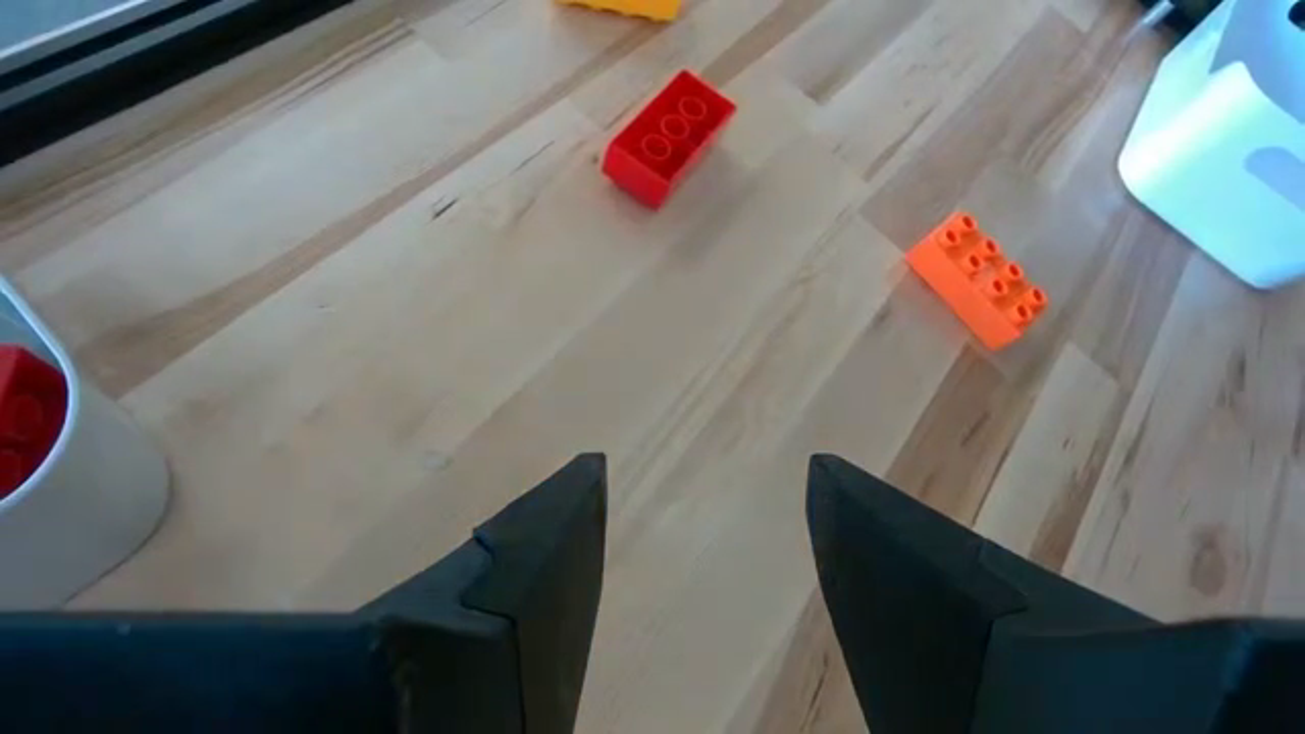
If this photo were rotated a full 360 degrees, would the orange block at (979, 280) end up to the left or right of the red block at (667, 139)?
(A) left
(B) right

B

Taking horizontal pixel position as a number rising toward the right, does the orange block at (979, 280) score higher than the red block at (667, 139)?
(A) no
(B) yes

B

